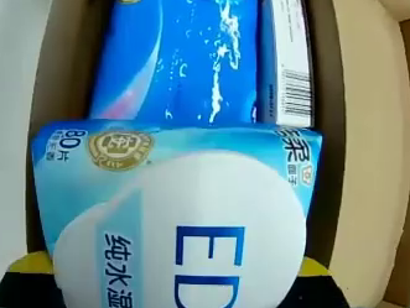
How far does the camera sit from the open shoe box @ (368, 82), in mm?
144 mm
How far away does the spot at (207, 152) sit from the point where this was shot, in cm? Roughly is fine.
7 cm
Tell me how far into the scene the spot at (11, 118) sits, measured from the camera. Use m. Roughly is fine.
0.16 m
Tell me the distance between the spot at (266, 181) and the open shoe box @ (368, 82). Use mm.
133 mm
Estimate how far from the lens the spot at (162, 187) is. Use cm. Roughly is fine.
6 cm
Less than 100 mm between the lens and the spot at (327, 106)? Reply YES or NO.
NO
